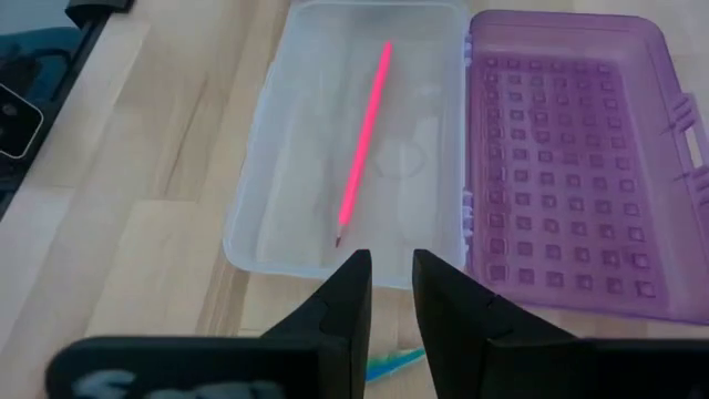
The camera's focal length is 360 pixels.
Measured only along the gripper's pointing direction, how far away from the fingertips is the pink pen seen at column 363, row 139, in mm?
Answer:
163
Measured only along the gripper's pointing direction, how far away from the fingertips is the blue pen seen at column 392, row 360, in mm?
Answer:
61
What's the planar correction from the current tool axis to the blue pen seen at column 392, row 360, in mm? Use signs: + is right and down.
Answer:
(10, 99)
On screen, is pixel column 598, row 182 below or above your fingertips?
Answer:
above
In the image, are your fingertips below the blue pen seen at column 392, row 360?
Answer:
no
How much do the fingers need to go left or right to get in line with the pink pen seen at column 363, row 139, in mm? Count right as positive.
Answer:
-5
